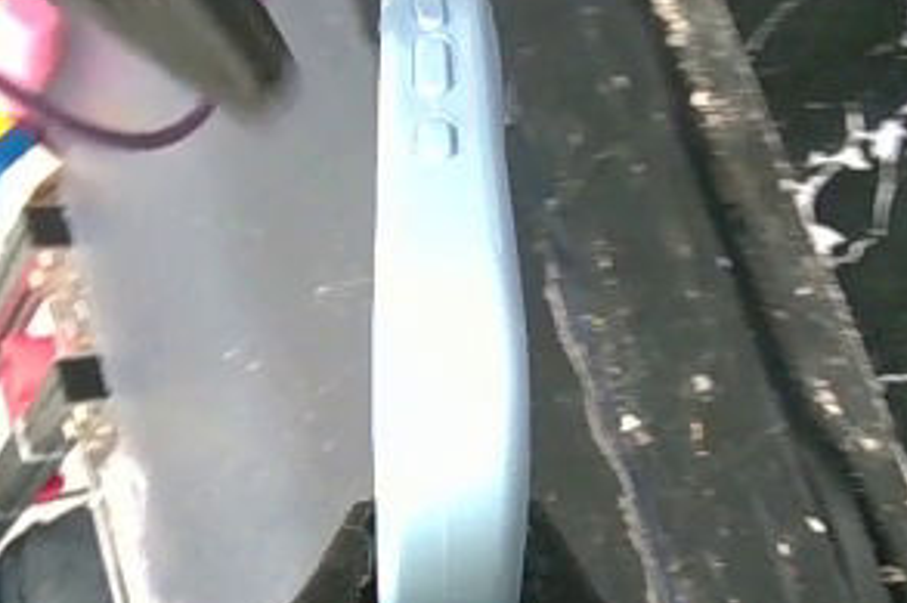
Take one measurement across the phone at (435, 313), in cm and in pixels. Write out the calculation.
Real size ≈ 1.2 cm
Endpoints: (376, 313), (521, 313)
Size in pixels = 521 − 376 = 145 px
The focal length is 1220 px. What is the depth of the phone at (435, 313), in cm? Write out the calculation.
Distance from the camera = focal length × real size / size in pixels = 1220 × 1.2 / 145 = 10.1 cm
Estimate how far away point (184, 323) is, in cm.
64.9
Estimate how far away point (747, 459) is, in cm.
33.7
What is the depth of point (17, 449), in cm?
85.6
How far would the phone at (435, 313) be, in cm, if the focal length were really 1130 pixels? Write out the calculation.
Distance from the camera = focal length × real size / size in pixels = 1130 × 1.2 / 145 = 9.4 cm
